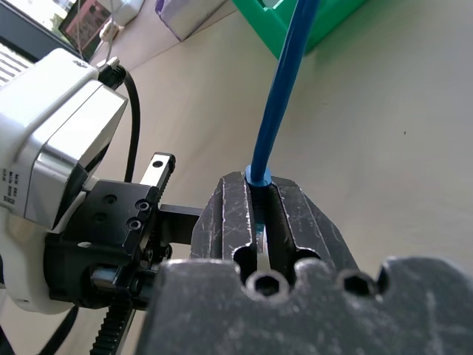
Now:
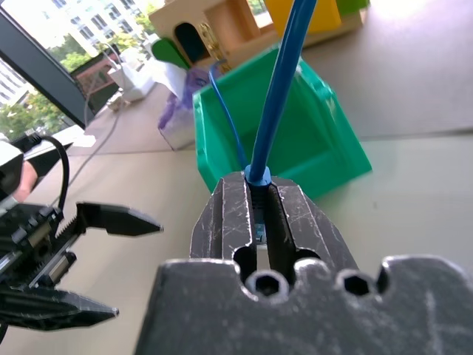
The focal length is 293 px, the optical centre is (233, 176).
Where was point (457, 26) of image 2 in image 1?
out of view
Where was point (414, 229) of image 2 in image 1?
out of view
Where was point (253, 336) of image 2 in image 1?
on the gripper
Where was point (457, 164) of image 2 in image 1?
out of view
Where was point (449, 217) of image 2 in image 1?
out of view
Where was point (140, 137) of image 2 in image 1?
[141, 49]
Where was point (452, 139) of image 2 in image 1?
out of view
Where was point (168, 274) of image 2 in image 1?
on the gripper
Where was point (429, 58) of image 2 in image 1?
out of view
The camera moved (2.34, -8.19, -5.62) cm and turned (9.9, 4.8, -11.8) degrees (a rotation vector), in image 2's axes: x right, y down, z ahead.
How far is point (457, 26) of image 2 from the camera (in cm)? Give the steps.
Same point in image 1: out of view, so can't triangulate
Estimated depth: about 29.6 cm
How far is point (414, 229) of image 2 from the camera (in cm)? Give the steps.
Same point in image 1: out of view, so can't triangulate
Estimated depth: about 19.6 cm
